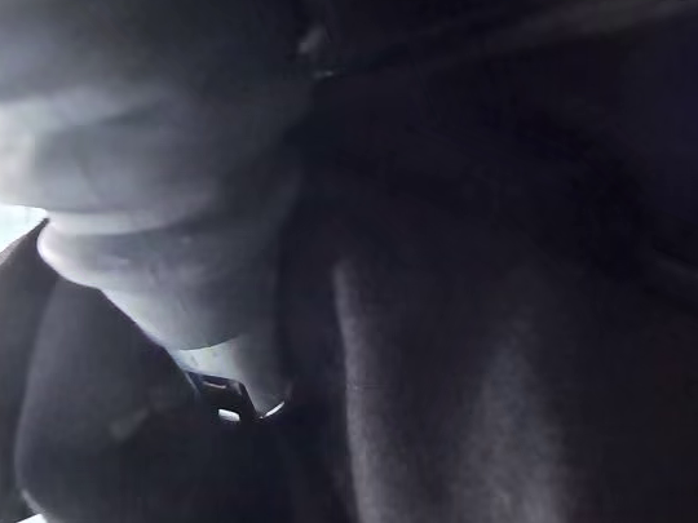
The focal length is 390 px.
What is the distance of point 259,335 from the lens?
7.4 centimetres

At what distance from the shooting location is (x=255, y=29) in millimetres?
54

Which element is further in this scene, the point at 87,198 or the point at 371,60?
the point at 371,60

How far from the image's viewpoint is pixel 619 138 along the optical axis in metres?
0.07

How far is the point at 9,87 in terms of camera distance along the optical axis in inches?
1.69

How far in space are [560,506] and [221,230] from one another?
6.2 centimetres

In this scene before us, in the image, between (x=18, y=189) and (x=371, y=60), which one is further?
(x=371, y=60)

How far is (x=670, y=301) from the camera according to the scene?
2.36 inches

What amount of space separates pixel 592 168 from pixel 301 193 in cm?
4.9

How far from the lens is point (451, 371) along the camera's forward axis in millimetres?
66

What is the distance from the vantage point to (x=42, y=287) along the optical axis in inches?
3.36

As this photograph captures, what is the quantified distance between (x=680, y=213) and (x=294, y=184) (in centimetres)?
6.0

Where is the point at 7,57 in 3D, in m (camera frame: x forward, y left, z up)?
(0.041, 0.038, 0.023)

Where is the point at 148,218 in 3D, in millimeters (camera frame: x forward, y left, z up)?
(58, 31, 7)

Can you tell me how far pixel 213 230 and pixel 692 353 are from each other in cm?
7.0

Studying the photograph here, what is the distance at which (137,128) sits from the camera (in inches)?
1.97

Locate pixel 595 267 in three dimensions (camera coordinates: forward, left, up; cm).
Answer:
(6.5, -3.8, -0.1)

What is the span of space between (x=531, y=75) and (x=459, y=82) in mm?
11

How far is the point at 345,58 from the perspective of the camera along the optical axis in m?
0.07

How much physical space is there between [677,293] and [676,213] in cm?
1.2

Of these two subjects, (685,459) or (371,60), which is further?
(371,60)
